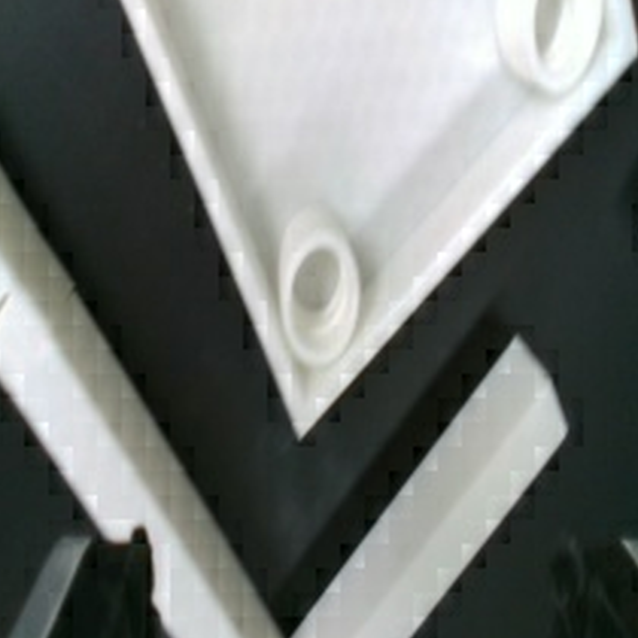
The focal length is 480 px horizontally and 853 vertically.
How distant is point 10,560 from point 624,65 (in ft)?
1.07

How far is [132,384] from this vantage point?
0.23 m

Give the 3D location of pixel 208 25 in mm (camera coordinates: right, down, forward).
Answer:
(-47, -69, 203)

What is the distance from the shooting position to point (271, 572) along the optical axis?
0.26 m

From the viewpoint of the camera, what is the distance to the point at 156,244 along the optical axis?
0.22 m

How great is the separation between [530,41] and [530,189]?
0.04 metres

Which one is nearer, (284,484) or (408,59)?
(408,59)

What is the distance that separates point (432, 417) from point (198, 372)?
123mm

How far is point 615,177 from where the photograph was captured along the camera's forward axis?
0.25m

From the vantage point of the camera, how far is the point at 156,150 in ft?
0.69

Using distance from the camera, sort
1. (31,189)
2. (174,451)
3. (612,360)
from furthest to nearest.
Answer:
(612,360), (174,451), (31,189)

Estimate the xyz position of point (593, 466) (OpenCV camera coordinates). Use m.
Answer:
(0.161, 0.049, 0.282)

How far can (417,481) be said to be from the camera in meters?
0.24

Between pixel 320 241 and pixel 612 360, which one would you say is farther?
pixel 612 360

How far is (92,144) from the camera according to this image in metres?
0.21

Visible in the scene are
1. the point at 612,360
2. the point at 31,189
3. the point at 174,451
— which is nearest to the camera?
the point at 31,189

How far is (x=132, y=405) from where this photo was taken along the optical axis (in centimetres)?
22.3

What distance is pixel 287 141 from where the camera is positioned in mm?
217

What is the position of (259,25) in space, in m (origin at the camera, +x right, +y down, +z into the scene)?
(-0.025, -0.071, 0.206)

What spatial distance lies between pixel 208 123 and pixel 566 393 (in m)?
0.21

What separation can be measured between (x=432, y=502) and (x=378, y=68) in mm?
120
